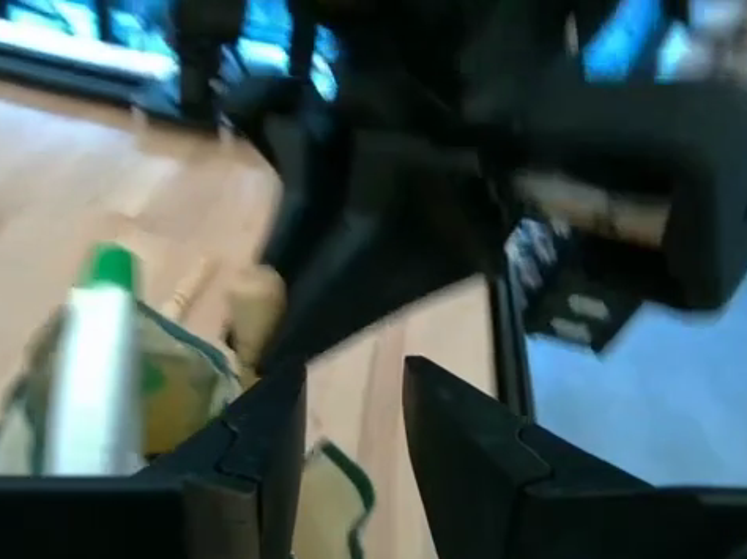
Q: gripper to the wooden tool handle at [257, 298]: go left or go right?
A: left
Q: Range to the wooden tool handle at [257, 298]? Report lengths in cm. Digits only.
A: 15.1
